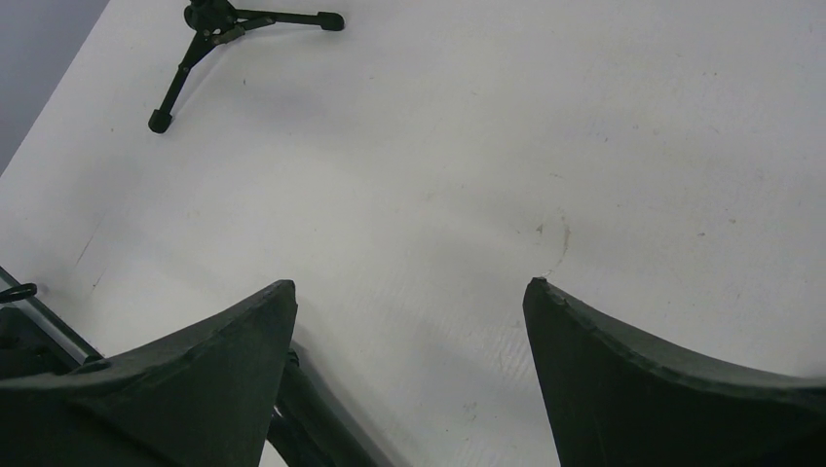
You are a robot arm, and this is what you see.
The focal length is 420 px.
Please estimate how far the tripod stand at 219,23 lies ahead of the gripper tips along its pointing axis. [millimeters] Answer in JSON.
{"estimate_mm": 312}
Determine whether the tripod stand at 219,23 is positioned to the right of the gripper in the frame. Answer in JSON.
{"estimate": false}
